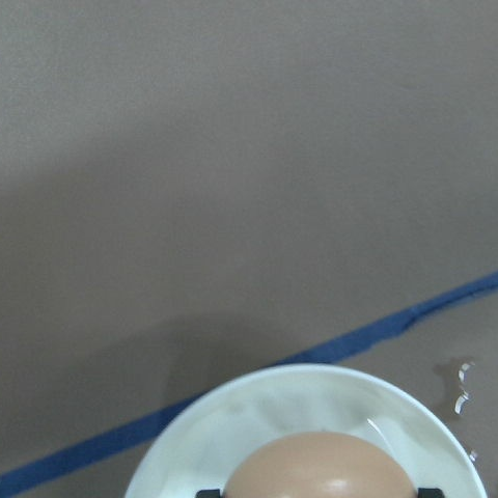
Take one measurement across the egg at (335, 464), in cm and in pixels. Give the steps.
True size ≈ 5.1 cm
Endpoints: (240, 464), (398, 464)
Apparent size = 398 − 240 = 158 px
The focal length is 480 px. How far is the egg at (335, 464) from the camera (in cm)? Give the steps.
Depth = focal length × true size ÷ apparent size = 480 × 5.1 ÷ 158 = 15.5 cm
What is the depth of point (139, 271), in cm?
20.7
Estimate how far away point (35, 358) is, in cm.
20.2
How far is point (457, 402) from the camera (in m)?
0.205
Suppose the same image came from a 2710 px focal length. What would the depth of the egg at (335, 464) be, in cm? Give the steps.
Depth = focal length × true size ÷ apparent size = 2710 × 5.1 ÷ 158 = 87.5 cm
